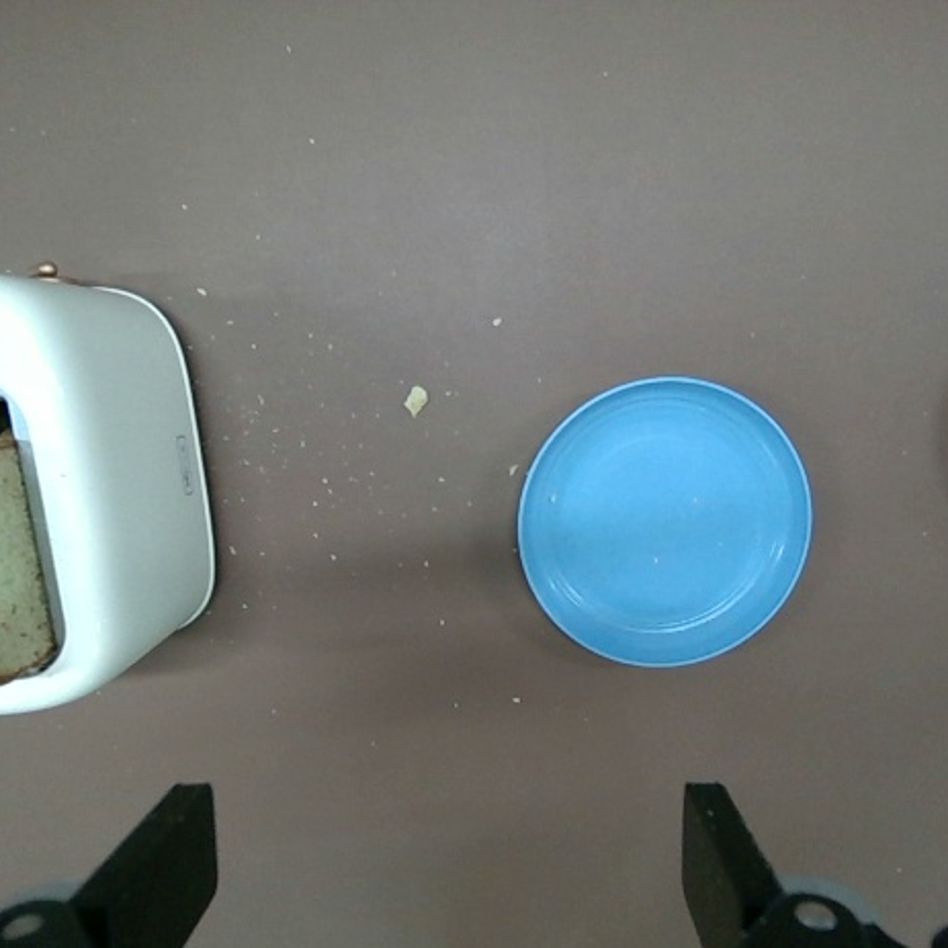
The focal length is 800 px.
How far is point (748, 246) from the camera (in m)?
0.527
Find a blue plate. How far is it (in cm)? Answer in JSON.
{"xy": [666, 512], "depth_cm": 55.1}
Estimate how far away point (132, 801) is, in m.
0.584
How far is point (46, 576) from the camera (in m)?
0.392
